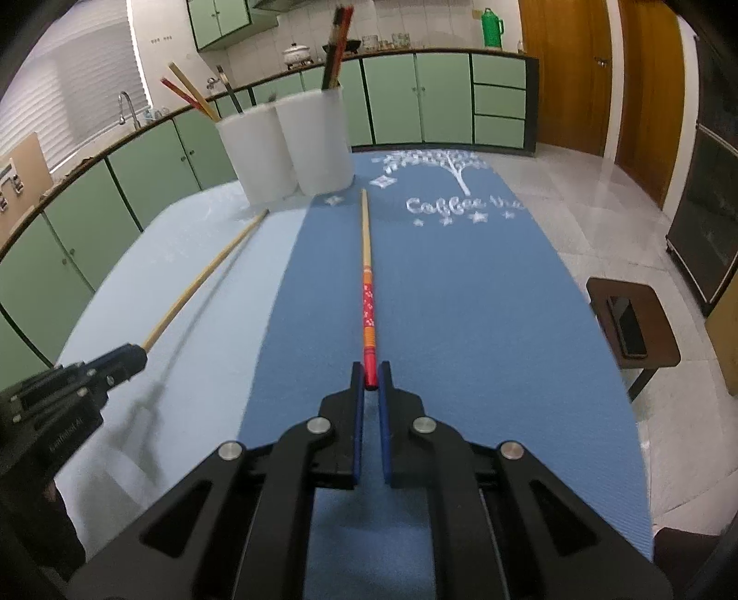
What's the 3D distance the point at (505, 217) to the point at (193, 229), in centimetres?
38.1

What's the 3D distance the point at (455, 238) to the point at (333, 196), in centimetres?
15.4

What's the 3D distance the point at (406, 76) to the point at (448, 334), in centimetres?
198.7

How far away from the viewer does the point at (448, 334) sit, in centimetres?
16.0

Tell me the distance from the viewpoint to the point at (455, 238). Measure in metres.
0.220

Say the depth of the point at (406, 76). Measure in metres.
1.430

